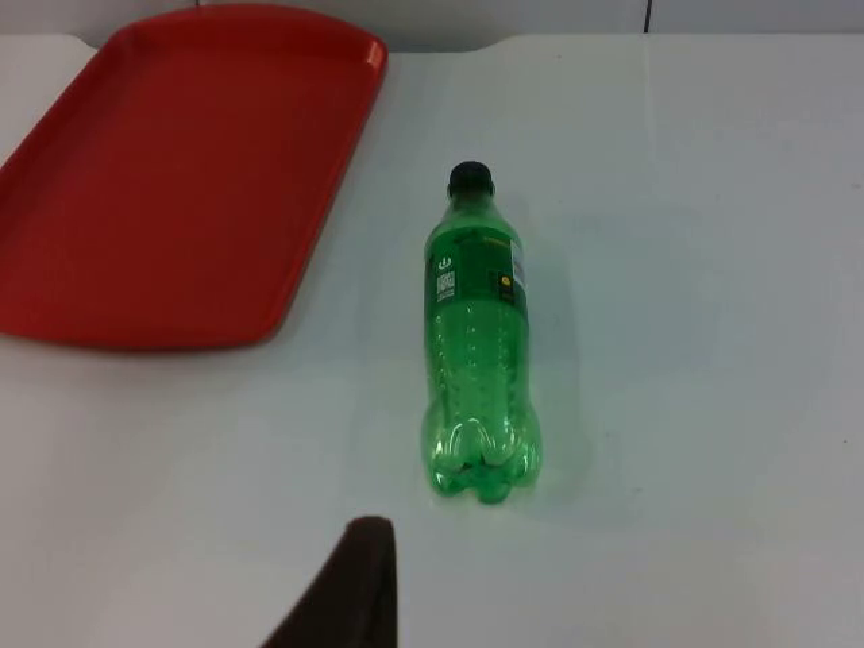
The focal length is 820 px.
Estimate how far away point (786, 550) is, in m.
0.408
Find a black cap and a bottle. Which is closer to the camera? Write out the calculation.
Black cap: pixel (471, 174), depth ≈ 54.7 cm
Bottle: pixel (475, 366), depth ≈ 42.9 cm
Compare the depths: 42.9 < 54.7
Answer: bottle
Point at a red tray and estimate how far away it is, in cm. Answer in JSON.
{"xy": [164, 203], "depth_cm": 61.0}
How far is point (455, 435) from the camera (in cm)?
42.0
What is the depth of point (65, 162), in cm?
64.8
